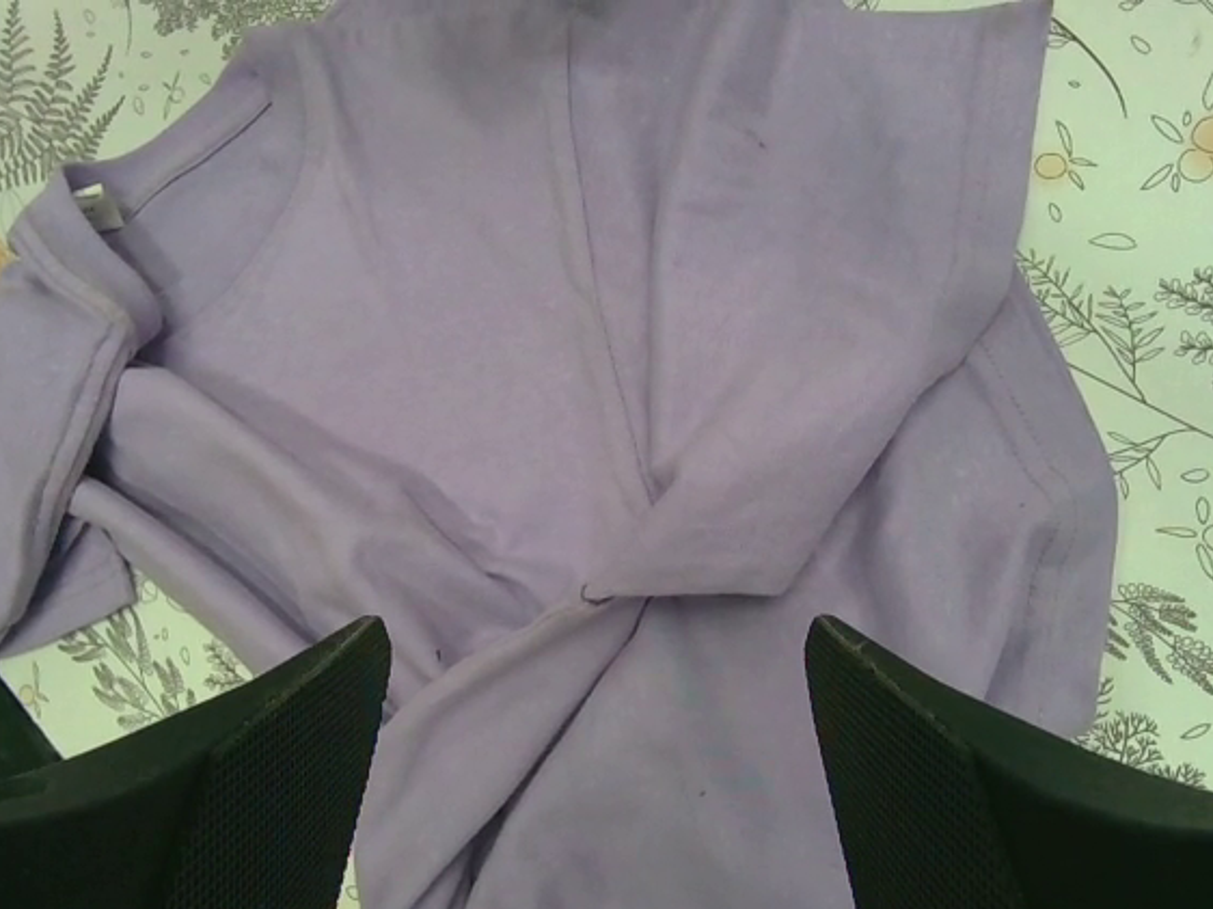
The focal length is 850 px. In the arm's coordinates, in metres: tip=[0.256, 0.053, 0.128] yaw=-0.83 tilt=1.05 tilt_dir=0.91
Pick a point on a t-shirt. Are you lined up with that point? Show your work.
T-shirt: at (594, 344)
Where the gripper would land if lowered straight down: (712, 646)
Error right in the picture ≈ -0.037 m
Error up in the picture ≈ 0.100 m
Picture right, in the arm's axes = (cos(yaw), sin(yaw)) = (cos(-0.83), sin(-0.83)) = (0.675, -0.738)
Picture up, in the arm's axes = (-sin(yaw), cos(yaw)) = (0.738, 0.675)
Move = error right × picture right + error up × picture up = -0.037 × (0.675, -0.738) + 0.100 × (0.738, 0.675) = (0.049, 0.095) m
New position = tip + move = (0.256, 0.053) + (0.049, 0.095) = (0.305, 0.148) m
Distance to move = √(0.049² + 0.095²) = 0.107 m
Lined up (within 0.02 m)? 0.107 ≥ 0.02, so no
